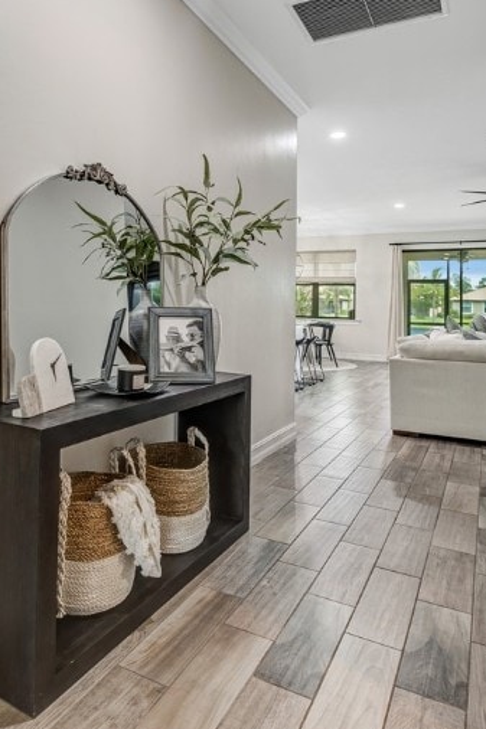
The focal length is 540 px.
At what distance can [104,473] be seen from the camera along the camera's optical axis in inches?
84.7

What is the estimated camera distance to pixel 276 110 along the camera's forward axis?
377 centimetres

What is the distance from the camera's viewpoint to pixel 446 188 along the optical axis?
278 inches

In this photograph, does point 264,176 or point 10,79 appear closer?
point 10,79

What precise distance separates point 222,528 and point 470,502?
1458 millimetres

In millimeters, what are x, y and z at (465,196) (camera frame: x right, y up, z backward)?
(3139, 2406, -7571)

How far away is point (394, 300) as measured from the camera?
1028 centimetres

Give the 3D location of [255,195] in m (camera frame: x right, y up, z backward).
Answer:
(0.09, 1.13, -3.47)

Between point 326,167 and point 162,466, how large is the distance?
470 cm

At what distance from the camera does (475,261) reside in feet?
32.6

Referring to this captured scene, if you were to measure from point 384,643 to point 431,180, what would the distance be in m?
6.13

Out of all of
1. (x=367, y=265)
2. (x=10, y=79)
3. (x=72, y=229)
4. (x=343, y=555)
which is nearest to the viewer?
(x=10, y=79)

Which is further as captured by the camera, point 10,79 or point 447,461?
point 447,461

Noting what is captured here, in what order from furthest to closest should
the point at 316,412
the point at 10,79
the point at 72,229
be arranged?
the point at 316,412, the point at 72,229, the point at 10,79

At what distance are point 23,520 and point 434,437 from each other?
147 inches

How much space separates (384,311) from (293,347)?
21.7 feet

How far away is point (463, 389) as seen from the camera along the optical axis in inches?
170

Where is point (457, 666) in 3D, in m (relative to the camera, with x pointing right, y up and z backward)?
(0.62, -0.86, -1.75)

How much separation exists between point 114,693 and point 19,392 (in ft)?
2.79

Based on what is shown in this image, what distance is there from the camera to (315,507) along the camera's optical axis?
9.61 ft

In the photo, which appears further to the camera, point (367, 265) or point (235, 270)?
point (367, 265)

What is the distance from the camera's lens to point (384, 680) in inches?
66.1

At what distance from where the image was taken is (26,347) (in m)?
1.77
